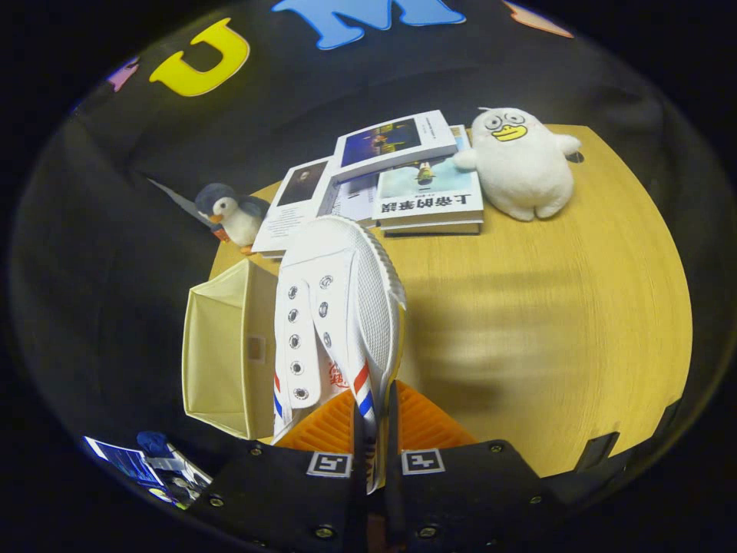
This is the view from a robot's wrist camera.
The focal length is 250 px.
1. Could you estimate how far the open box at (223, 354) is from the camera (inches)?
16.7 in
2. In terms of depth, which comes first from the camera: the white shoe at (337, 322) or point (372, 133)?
the white shoe at (337, 322)
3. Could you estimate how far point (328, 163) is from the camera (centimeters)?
54.8 cm
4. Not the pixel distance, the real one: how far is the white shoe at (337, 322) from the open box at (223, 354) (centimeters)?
42.9 cm
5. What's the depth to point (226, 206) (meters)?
0.495 m
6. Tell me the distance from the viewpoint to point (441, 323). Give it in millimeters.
353 mm
